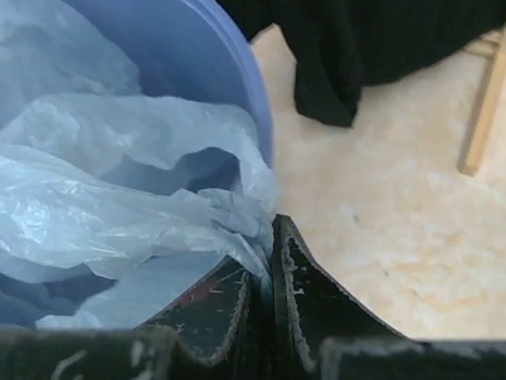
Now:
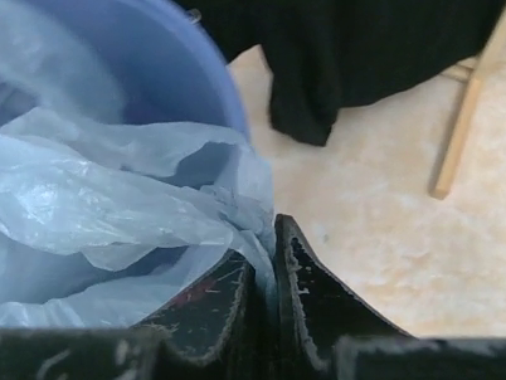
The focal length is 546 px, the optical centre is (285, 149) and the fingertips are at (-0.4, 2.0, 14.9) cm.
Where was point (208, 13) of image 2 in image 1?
out of view
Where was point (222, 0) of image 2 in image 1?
out of view
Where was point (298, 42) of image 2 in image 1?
[316, 18]
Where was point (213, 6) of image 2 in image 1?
out of view
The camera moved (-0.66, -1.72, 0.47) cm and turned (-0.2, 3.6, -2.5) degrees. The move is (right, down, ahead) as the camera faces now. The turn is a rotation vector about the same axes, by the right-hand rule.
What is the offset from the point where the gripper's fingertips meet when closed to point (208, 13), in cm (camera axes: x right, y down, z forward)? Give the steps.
In image 1: out of view, so can't triangulate
Estimated depth ≈ 31.3 cm
Right of the camera = (x − centre x) × depth ÷ focal length = (208 − 285) × 31.3 ÷ 546 = -4.4 cm
Down from the camera = (y − centre y) × depth ÷ focal length = (13 − 149) × 31.3 ÷ 546 = -7.8 cm
From the fingertips = (right, down, depth) − fingertips = (-4.4, -7.8, 31.3) − (-0.4, 2.0, 14.9) = (-4.0, -9.8, 16.4) cm
Would closing now pinch that exact spot? no
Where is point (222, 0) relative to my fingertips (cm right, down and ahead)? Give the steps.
In image 1: out of view, so can't triangulate
Estimated depth ≈ 30.4 cm
Right of the camera = (x − centre x) × depth ÷ focal length = (222 − 285) × 30.4 ÷ 546 = -3.5 cm
Down from the camera = (y − centre y) × depth ÷ focal length = (0 − 149) × 30.4 ÷ 546 = -8.3 cm
From the fingertips = (right, down, depth) − fingertips = (-3.5, -8.3, 30.4) − (-0.4, 2.0, 14.9) = (-3.1, -10.3, 15.5) cm
Would closing now pinch that exact spot? no
